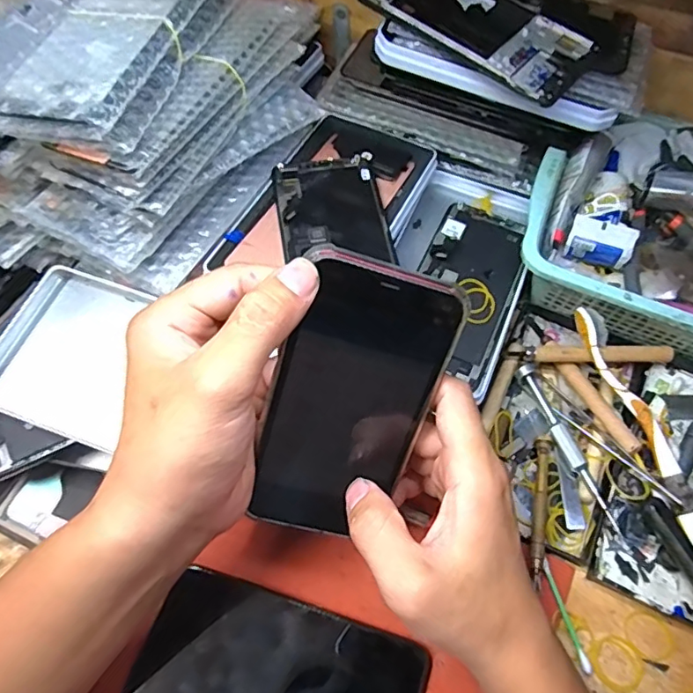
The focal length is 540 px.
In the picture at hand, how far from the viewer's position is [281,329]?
21.7cm

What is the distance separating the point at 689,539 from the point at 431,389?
20.8 centimetres

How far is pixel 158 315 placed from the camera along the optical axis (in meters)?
0.236

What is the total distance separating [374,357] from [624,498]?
210 millimetres

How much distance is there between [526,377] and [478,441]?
0.153 metres

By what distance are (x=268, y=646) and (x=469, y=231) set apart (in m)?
0.318

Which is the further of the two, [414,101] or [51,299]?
[414,101]

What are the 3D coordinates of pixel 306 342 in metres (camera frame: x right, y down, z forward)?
(-0.018, -0.002, 0.250)

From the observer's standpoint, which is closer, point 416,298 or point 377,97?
point 416,298

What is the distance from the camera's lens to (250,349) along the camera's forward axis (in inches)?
8.31

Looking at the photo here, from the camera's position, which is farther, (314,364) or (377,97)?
(377,97)

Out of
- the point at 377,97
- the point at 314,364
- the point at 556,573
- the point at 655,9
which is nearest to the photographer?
the point at 314,364

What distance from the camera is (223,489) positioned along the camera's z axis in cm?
22.7

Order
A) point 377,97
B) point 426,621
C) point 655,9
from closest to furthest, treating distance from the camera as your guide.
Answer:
point 426,621
point 655,9
point 377,97

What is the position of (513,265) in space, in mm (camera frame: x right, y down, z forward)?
(128, -62, 406)

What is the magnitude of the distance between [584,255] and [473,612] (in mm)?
280

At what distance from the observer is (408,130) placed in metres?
0.432

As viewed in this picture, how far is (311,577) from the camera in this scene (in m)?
0.336

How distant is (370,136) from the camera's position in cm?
43.0

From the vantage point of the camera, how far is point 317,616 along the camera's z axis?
31.2 centimetres

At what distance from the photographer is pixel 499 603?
0.761ft

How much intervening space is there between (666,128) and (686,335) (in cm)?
17.1

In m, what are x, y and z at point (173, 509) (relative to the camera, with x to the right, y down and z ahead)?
(-0.067, 0.064, 0.217)
